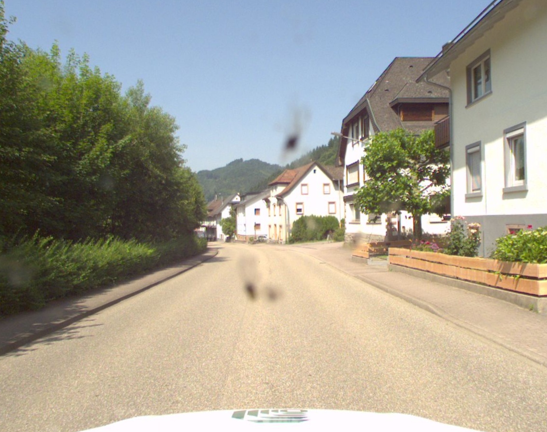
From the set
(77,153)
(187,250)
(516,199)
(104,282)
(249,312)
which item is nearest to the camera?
(249,312)

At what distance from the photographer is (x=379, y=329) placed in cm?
749

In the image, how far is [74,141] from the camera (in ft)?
66.7

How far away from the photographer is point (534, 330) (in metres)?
6.92

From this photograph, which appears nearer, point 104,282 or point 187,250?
point 104,282

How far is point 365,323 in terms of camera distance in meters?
7.99

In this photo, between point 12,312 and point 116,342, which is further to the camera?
point 12,312

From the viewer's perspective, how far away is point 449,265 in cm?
1200

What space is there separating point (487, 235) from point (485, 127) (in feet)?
11.1

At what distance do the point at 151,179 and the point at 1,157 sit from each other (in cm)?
1090

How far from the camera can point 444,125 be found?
60.5ft

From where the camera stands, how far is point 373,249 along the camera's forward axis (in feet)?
82.5

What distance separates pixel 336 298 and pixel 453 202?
344 inches

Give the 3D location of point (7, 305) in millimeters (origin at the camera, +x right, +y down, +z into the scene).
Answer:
(-5434, 1812, 9316)

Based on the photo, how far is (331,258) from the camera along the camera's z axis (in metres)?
28.2

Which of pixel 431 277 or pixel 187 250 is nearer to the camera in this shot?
pixel 431 277

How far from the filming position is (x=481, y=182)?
15495mm

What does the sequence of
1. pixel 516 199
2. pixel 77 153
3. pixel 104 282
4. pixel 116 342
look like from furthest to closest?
1. pixel 77 153
2. pixel 104 282
3. pixel 516 199
4. pixel 116 342

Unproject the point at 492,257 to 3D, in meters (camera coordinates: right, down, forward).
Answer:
(4.83, 0.92, 10.39)

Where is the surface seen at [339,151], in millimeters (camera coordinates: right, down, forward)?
(5021, -4890, 36325)

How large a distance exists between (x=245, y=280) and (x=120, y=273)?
190 inches

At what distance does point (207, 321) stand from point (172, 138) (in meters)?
17.7

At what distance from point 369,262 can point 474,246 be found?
19.3 ft
